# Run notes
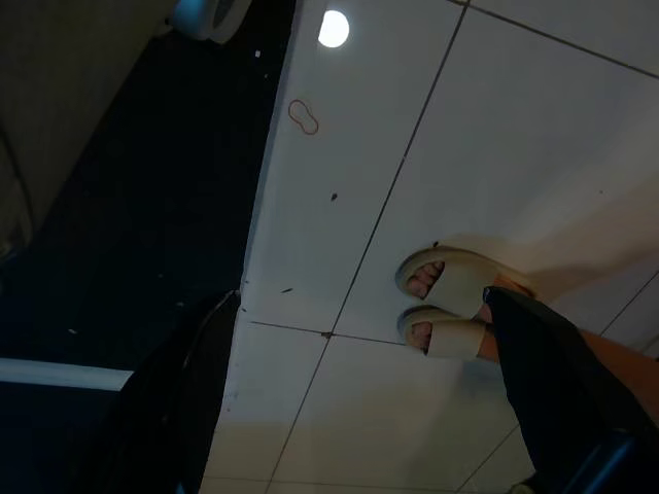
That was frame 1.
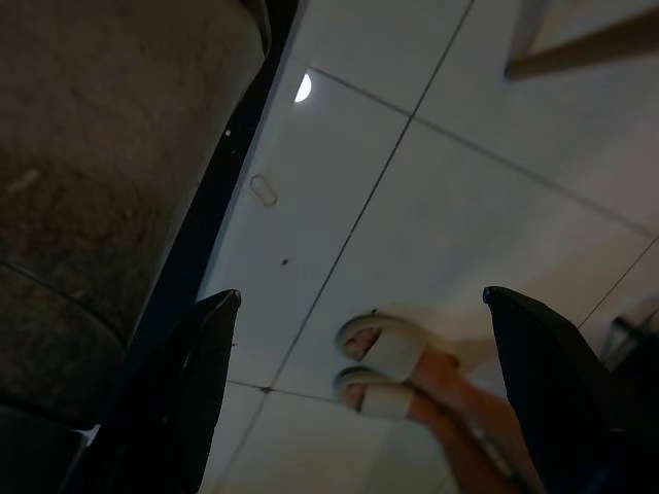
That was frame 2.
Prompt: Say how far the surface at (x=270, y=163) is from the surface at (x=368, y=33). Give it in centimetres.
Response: Approx. 21.1 cm.

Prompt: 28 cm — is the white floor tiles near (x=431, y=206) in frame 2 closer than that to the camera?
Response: No.

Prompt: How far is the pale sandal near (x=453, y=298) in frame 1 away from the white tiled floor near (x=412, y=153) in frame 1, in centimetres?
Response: Approx. 28.5 cm.

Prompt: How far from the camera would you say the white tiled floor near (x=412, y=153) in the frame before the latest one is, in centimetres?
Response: Approx. 59.5 cm.

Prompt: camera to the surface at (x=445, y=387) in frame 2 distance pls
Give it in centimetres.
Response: Approx. 82.4 cm.

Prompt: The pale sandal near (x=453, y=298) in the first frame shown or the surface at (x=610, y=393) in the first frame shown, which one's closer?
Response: The surface at (x=610, y=393) in the first frame shown.

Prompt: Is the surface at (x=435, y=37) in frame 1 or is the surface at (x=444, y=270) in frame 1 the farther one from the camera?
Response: The surface at (x=444, y=270) in frame 1.

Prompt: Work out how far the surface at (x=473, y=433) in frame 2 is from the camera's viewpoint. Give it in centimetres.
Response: Approx. 80.4 cm.

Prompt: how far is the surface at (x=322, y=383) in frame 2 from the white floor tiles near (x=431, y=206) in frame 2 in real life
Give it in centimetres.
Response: Approx. 41.2 cm.

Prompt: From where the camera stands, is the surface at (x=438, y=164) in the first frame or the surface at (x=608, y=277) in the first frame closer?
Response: The surface at (x=438, y=164) in the first frame.

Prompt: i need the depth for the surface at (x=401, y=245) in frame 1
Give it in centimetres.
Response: Approx. 68.7 cm.

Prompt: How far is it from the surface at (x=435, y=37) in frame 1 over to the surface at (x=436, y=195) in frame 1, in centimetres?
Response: Approx. 22.2 cm.

